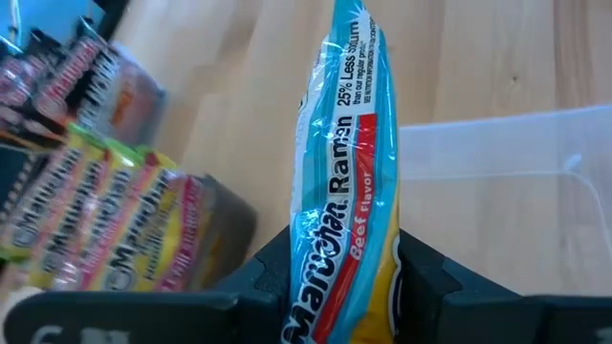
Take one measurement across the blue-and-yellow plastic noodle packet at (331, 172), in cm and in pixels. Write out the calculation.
True size ≈ 2.6 cm
Edge pixels: (294, 170), (397, 176)
Size in the image = √((397 − 294)² + (176 − 170)²) = 103 px
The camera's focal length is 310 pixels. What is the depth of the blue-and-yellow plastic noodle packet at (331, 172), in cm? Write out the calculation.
Distance = focal length × true size ÷ size in the image = 310 × 2.6 ÷ 103 = 7.8 cm
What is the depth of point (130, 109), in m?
0.369
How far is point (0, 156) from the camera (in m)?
0.447
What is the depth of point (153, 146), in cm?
40.1
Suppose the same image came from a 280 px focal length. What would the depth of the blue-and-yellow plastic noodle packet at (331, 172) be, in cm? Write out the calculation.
Distance = focal length × true size ÷ size in the image = 280 × 2.6 ÷ 103 = 7.1 cm
